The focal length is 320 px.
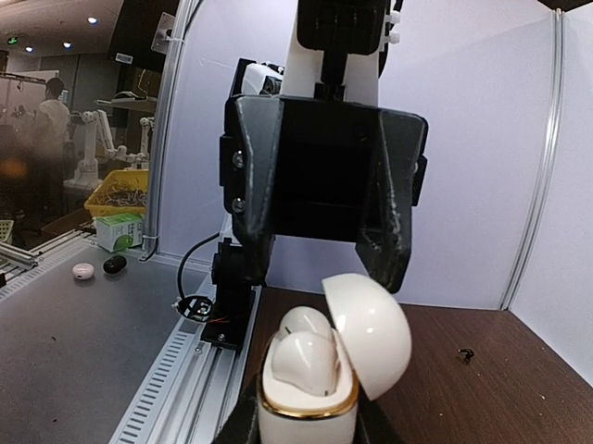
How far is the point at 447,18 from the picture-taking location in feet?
2.029

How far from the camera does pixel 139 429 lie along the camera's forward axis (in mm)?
266

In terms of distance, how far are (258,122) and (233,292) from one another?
1.475ft

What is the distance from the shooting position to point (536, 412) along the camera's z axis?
0.353 metres

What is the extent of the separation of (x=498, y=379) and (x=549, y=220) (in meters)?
0.498

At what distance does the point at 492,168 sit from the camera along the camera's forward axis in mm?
711

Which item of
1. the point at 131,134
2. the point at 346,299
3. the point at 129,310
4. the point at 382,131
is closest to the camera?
the point at 346,299

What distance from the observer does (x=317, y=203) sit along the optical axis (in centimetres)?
15.1

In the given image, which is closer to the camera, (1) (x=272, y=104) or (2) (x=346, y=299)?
(2) (x=346, y=299)

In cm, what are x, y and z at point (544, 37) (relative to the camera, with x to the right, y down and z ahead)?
(71.5, -53.8, 62.0)

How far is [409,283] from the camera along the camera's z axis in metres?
0.774

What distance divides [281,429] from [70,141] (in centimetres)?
150.4

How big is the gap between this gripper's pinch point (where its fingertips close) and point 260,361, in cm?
39.3

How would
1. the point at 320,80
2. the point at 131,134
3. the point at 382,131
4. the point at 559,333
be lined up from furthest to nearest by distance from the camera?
the point at 131,134 > the point at 559,333 > the point at 320,80 > the point at 382,131

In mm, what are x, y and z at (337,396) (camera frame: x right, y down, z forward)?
(9, 42, 66)

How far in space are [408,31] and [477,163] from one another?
37.0cm

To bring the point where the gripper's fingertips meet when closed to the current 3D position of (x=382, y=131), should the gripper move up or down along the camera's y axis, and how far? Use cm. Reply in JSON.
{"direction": "up", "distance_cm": 8.8}

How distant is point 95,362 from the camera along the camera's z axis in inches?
13.54

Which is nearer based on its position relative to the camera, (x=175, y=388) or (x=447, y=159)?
(x=175, y=388)

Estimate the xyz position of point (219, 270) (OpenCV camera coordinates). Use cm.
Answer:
(-13.2, 8.1, 49.2)

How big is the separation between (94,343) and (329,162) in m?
0.453

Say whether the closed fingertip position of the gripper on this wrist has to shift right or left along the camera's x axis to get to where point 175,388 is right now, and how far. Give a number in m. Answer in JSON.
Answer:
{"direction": "left", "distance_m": 0.165}

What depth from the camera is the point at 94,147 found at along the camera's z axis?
109.8 cm

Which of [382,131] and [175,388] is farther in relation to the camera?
[175,388]

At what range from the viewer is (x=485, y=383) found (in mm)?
436

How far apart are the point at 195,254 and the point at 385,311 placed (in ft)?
2.357

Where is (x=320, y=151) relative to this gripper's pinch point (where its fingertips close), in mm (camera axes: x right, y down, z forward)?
(7, -86, 49)
